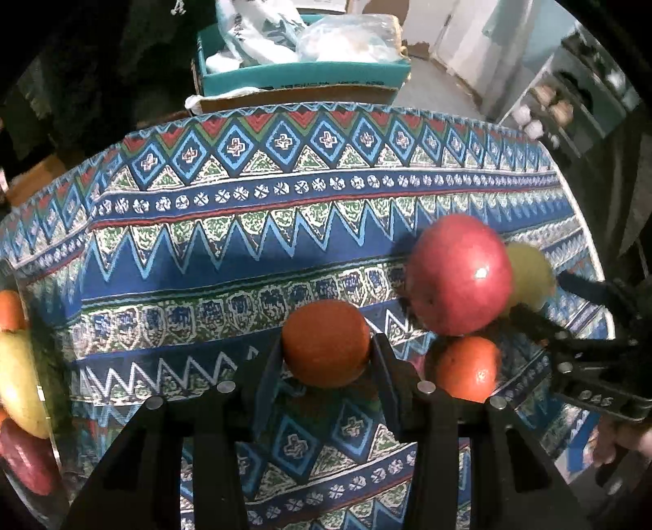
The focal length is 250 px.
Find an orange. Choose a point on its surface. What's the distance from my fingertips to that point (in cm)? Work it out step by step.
Where the fingertips would meet: at (323, 340), depth: about 13.1 cm
Orange: at (326, 343), depth: about 10.5 cm
Ahead = object depth - fingertip depth = 10.5 - 13.1 = -2.6 cm
Right of the fingertips: about 0.1 cm
Down from the fingertips: about -0.5 cm
Distance = sqrt(ahead^2 + right^2 + down^2) = sqrt((-2.6)^2 + 0.1^2 + (-0.5)^2) = 2.6 cm
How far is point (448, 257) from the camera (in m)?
0.12
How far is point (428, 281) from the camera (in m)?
0.13
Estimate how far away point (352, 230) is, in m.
0.17
